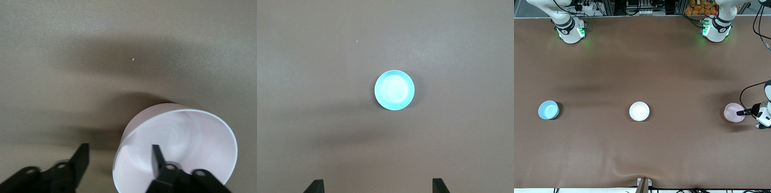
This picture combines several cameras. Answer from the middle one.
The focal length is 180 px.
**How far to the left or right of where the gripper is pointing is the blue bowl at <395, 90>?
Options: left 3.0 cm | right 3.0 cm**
right 3.0 cm

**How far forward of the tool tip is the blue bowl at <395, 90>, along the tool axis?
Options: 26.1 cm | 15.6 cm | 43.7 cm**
43.7 cm

